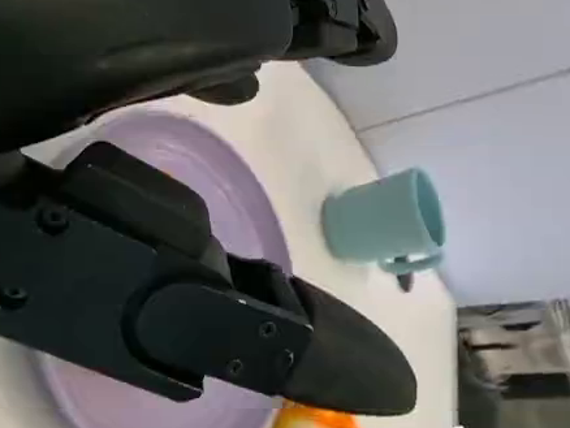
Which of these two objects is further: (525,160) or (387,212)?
(525,160)

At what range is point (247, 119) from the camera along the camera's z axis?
0.440 metres

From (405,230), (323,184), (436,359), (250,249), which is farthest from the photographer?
(436,359)

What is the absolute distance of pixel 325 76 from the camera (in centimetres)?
56.4

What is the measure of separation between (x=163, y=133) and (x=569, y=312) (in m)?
1.942

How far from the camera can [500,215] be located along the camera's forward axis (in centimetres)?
65.2

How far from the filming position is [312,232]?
48.8 centimetres

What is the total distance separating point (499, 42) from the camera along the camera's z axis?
0.471 metres

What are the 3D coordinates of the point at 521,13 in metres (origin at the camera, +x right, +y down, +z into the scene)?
(0.212, -0.181, 0.442)

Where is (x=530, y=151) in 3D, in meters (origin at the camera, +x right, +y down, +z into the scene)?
(0.273, -0.070, 0.558)

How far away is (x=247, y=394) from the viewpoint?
335 millimetres

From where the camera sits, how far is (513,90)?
1.655 ft

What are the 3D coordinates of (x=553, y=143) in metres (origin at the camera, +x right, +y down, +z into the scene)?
(0.290, -0.076, 0.540)

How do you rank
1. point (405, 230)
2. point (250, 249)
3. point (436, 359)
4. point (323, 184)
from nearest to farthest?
point (250, 249)
point (405, 230)
point (323, 184)
point (436, 359)

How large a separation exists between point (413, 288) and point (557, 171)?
0.788 ft

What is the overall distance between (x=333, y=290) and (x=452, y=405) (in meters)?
0.355

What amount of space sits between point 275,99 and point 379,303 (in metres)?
0.259

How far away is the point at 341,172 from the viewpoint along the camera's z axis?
57.7cm

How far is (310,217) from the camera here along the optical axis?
490mm

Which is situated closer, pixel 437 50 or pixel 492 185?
pixel 437 50

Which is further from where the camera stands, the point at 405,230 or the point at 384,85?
the point at 384,85

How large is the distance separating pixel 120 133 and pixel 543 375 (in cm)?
393.6

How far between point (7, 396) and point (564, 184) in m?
0.576
